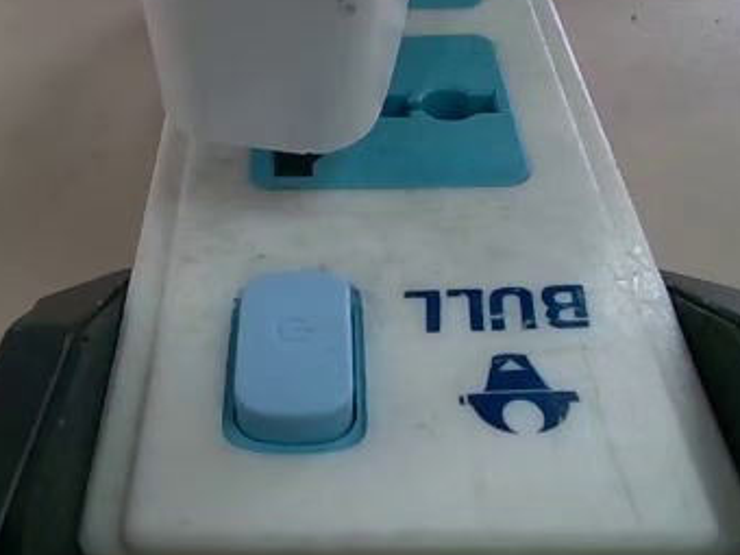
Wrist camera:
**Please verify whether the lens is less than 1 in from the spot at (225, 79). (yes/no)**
No.

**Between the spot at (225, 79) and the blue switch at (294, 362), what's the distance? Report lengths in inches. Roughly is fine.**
~1 in

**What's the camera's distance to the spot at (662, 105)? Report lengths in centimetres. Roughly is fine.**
Estimated at 17 cm.

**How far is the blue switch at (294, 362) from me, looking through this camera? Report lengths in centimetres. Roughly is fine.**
8 cm or so.

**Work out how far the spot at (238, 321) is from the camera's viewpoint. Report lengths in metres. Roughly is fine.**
Around 0.09 m.

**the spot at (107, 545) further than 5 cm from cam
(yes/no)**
Yes.

